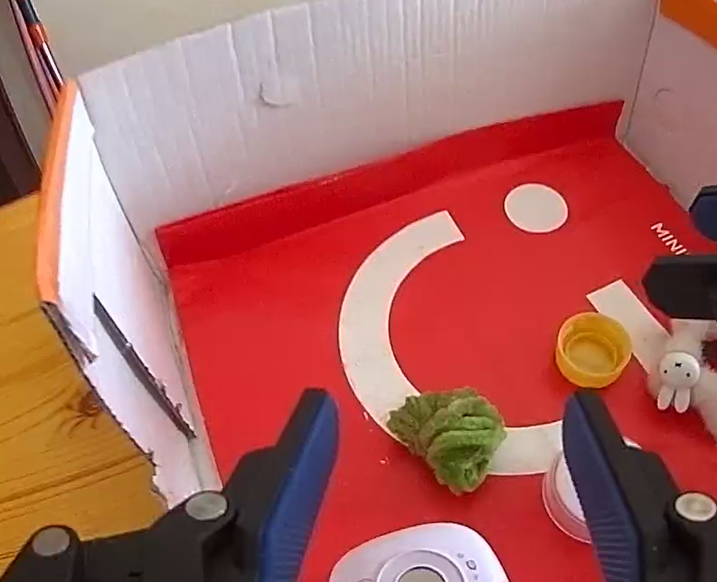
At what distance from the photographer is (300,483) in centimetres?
9.2

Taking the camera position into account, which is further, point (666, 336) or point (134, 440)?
point (666, 336)

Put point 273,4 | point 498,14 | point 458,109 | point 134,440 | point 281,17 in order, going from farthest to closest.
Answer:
point 273,4, point 458,109, point 498,14, point 281,17, point 134,440

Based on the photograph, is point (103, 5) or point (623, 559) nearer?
point (623, 559)

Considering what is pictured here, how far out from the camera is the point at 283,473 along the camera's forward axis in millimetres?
89

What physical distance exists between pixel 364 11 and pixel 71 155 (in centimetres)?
12.4

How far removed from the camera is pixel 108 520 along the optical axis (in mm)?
188

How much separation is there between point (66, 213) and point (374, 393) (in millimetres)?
128

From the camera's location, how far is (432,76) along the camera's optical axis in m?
0.231

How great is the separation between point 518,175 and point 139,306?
7.62 inches

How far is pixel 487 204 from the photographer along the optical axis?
265 millimetres

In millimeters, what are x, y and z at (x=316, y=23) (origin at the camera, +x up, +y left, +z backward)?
(103, 19, -197)

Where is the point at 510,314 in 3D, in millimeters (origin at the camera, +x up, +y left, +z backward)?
(-10, -64, -227)

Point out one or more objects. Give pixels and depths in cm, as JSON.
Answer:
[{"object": "open cardboard box", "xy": [359, 69], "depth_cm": 21.7}]

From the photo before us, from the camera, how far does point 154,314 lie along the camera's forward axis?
0.695 ft

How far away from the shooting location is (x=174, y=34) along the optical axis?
3.711 ft

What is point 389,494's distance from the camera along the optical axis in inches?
7.23

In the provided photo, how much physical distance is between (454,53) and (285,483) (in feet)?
0.662
